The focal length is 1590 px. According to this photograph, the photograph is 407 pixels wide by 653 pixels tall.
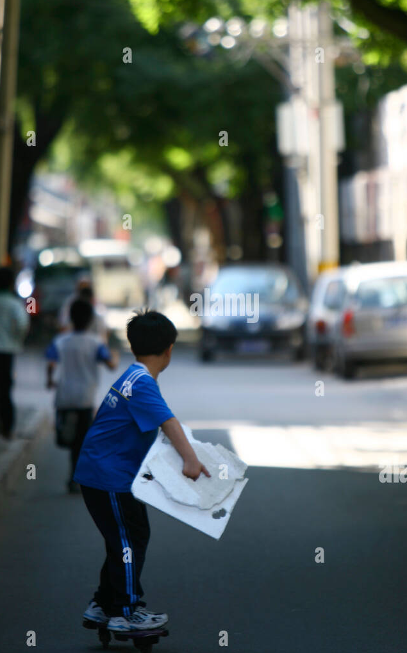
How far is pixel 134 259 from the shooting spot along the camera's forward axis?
61087mm

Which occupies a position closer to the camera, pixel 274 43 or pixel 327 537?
pixel 327 537

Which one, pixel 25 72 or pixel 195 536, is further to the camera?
pixel 25 72

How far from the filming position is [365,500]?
38.0 ft

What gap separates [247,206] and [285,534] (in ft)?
104

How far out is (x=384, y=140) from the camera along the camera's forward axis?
131ft

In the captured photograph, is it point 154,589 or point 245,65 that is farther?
point 245,65

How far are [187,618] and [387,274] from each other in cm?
1658

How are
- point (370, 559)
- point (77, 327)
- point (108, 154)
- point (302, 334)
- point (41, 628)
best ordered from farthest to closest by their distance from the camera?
1. point (108, 154)
2. point (302, 334)
3. point (77, 327)
4. point (370, 559)
5. point (41, 628)

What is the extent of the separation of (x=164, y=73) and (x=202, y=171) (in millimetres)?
12363

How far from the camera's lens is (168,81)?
35.2 m

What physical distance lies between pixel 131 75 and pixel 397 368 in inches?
499

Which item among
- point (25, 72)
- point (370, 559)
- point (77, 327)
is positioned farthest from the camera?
point (25, 72)

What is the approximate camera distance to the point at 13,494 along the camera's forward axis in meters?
12.3

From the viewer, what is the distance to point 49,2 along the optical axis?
34.0m

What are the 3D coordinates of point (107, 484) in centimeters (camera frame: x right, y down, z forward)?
(-41, 67, 677)

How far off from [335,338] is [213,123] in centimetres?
1203

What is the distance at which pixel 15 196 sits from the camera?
126 feet

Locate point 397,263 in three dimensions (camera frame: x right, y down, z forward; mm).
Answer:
(2977, -973, 24329)

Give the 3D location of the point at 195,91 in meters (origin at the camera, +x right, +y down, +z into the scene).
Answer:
(-0.18, -5.20, 35.19)

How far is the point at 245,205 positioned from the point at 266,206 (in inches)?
43.4

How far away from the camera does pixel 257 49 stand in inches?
1272

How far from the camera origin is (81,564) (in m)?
9.14
